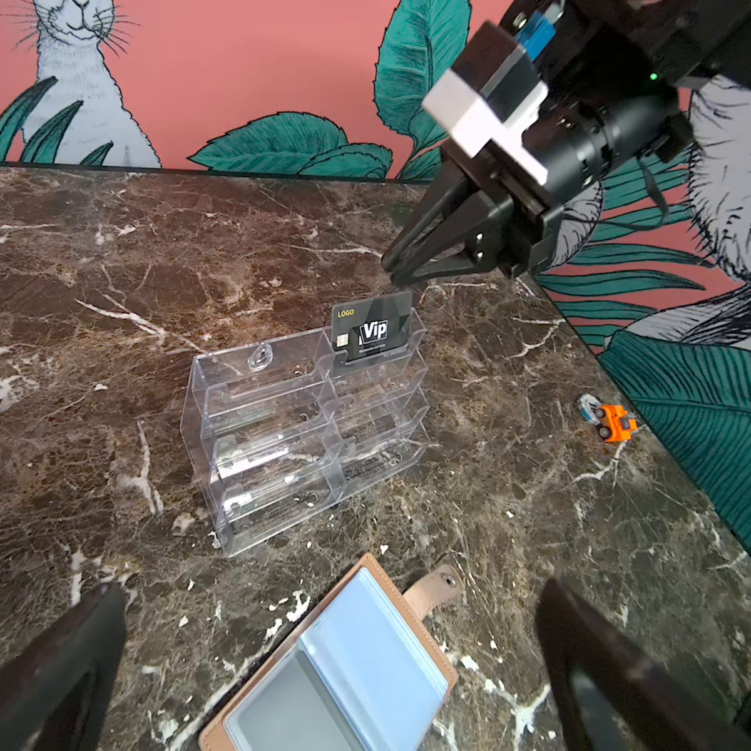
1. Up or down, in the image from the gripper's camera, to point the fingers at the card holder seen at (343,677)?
down
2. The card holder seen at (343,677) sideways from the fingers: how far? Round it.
1 cm to the right
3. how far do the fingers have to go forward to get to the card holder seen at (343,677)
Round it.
10 cm
